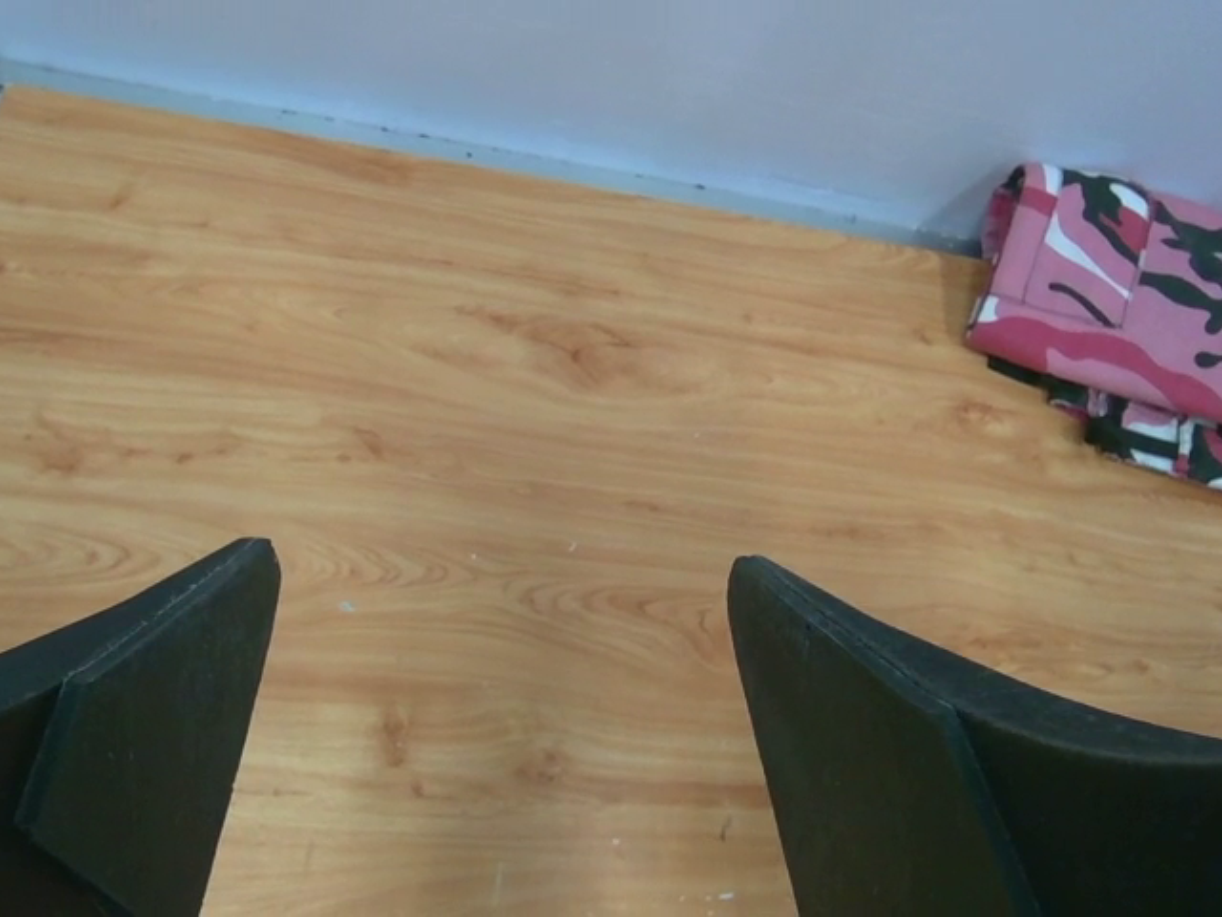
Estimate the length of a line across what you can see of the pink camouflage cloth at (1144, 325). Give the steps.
Actual span ≈ 20.8 cm
Edge pixels: (1103, 450), (1185, 201)
Span in pixels = √((1185 − 1103)² + (450 − 201)²) = 262 px
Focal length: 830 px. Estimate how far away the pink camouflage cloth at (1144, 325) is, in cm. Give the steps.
Distance from the camera = focal length × actual span ÷ span in pixels = 830 × 20.8 ÷ 262 = 65.9 cm
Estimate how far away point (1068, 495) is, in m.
0.61
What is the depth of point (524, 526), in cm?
52.5
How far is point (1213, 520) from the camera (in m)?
0.63
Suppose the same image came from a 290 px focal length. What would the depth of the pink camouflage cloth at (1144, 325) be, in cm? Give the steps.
Distance from the camera = focal length × actual span ÷ span in pixels = 290 × 20.8 ÷ 262 = 23.0 cm
